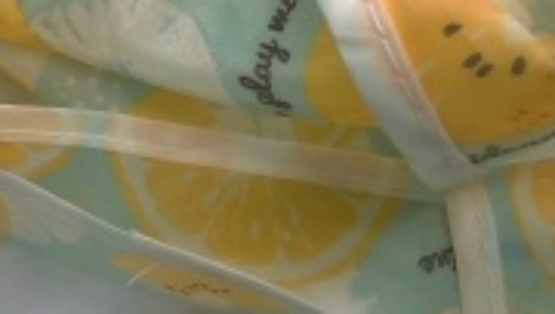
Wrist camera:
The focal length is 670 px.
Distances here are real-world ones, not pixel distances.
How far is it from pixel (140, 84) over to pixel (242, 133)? ~20 millimetres
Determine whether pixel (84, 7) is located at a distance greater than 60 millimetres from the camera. Yes
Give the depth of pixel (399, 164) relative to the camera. ~121 millimetres
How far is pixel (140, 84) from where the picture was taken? ~118 millimetres
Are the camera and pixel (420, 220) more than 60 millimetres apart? Yes
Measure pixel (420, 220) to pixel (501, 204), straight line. ~14 millimetres
